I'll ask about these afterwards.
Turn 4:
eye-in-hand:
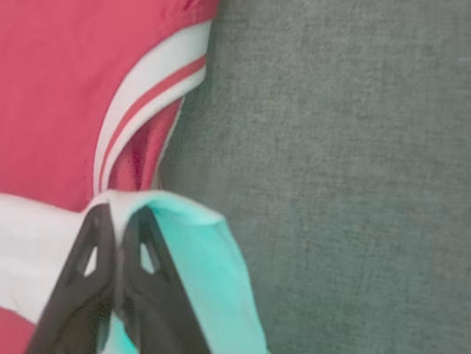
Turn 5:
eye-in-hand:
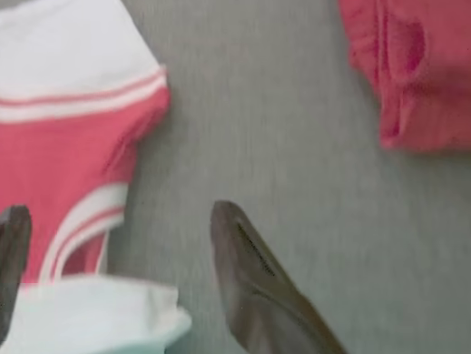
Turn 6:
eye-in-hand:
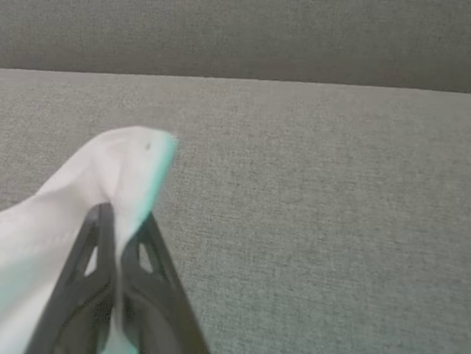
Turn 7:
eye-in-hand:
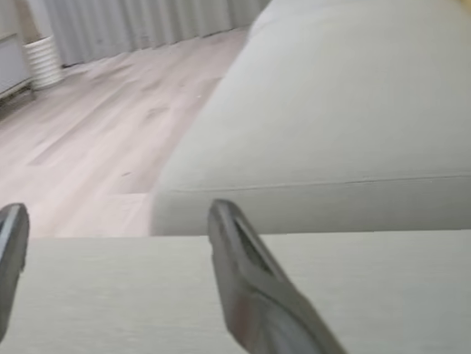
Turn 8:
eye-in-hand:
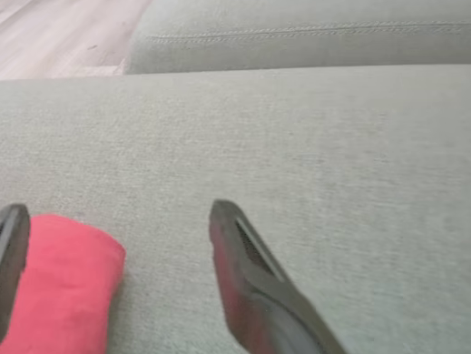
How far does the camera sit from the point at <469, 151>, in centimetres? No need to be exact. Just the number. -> 29
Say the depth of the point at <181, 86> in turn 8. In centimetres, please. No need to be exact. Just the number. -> 39
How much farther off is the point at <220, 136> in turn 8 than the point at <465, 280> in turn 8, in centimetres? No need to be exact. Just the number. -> 9
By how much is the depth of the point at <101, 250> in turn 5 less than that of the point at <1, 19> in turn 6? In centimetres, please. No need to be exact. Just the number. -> 20
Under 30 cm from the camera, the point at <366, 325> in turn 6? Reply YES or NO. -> YES.
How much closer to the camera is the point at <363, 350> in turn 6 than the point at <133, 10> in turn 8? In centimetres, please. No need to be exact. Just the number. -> 153
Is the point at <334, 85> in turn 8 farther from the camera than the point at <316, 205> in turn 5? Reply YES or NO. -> YES.
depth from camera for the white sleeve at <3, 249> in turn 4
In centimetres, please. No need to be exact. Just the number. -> 14
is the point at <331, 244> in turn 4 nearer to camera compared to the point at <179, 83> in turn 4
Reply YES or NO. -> NO.
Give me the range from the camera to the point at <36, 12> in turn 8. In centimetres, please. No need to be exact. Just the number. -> 183
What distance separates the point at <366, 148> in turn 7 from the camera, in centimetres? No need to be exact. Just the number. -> 62
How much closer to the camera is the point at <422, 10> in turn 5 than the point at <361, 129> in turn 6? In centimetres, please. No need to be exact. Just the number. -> 5
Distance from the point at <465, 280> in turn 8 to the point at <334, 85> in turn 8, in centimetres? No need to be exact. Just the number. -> 19
